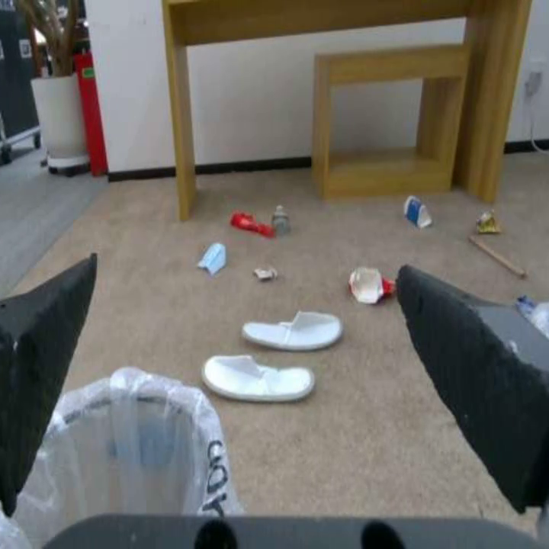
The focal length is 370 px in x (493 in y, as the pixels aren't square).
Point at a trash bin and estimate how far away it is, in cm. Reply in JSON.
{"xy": [134, 443], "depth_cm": 49.5}
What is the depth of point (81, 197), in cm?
208.3
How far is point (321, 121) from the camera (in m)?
1.778
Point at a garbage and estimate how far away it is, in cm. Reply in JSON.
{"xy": [368, 287], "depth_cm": 107.0}
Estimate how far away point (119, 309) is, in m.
1.166
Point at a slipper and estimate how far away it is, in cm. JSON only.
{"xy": [238, 378], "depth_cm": 85.8}
